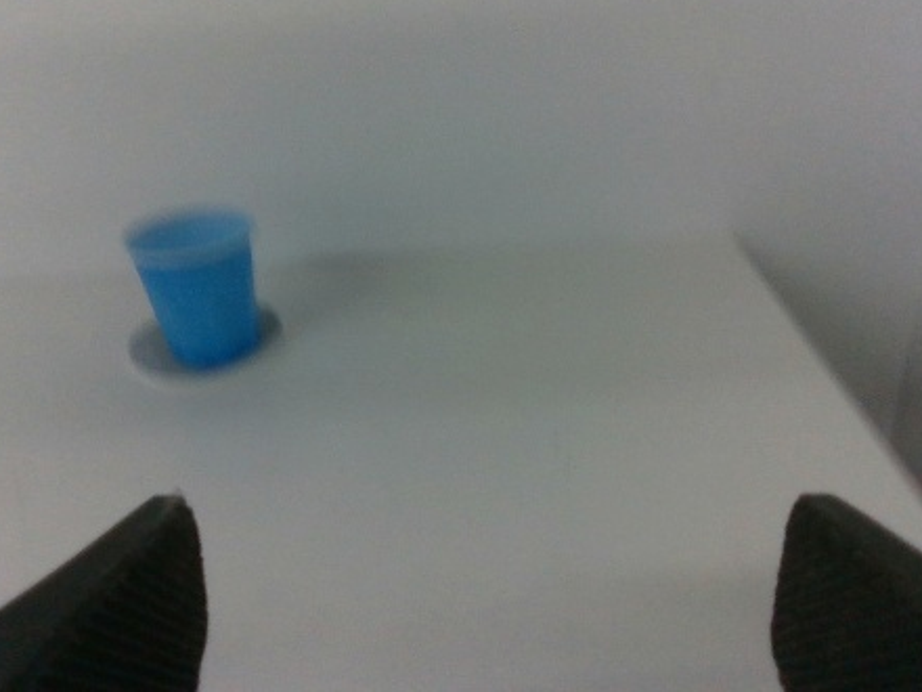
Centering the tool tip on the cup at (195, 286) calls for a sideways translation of 139 mm to the left.
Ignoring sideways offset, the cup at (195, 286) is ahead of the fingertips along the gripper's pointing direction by 382 mm.
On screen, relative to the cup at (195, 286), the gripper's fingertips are lower.
